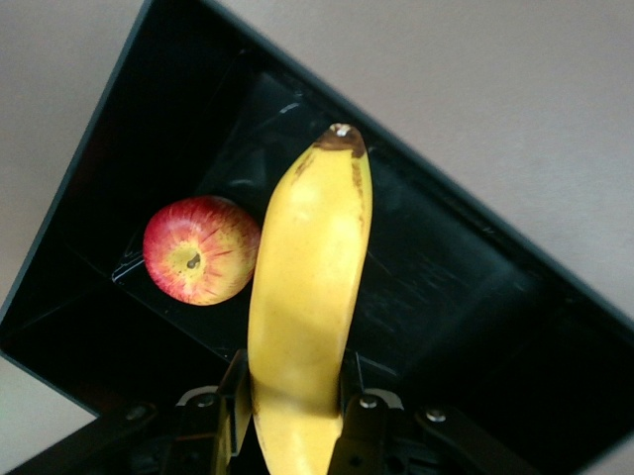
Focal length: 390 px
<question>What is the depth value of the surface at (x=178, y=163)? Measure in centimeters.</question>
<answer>28.0</answer>
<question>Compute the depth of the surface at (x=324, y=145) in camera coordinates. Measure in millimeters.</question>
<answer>137</answer>
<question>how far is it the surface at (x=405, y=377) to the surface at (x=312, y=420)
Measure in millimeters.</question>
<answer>200</answer>
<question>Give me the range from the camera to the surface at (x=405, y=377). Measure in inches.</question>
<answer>12.6</answer>
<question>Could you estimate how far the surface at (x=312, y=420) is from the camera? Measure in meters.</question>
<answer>0.141</answer>
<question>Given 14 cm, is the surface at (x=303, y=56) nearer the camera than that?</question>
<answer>no</answer>
